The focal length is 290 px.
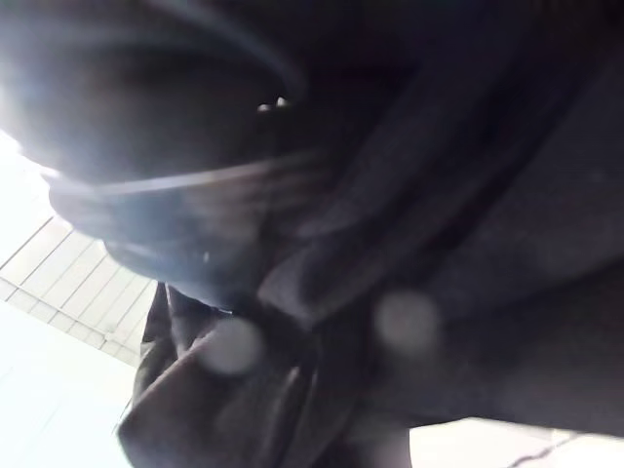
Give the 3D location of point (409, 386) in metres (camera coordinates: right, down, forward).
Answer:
(0.027, 0.036, 0.076)

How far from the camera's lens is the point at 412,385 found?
7.6cm

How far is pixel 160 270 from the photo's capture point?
0.214 feet

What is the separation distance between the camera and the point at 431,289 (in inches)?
2.73

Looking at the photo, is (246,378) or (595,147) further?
(246,378)

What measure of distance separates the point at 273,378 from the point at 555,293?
0.067 metres

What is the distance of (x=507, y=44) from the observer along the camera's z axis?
0.050m

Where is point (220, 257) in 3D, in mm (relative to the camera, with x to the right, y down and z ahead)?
(-19, 3, 66)

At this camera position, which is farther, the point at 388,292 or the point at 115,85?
the point at 388,292

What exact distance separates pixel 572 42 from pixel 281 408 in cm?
9.6

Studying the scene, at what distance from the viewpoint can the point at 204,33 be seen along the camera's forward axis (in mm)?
40

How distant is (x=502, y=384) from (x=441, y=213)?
0.136ft

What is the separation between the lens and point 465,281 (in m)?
0.067

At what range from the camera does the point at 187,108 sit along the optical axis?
4.5 centimetres

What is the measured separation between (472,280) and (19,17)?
9.3cm

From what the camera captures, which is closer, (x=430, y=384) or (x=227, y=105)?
(x=227, y=105)

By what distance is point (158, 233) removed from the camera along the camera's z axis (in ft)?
0.198

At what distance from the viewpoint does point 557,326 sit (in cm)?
6.3

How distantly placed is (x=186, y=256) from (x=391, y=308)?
5.0 cm

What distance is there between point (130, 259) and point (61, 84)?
3.4 centimetres

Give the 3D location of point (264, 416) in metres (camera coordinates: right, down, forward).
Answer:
(-0.009, 0.041, 0.071)
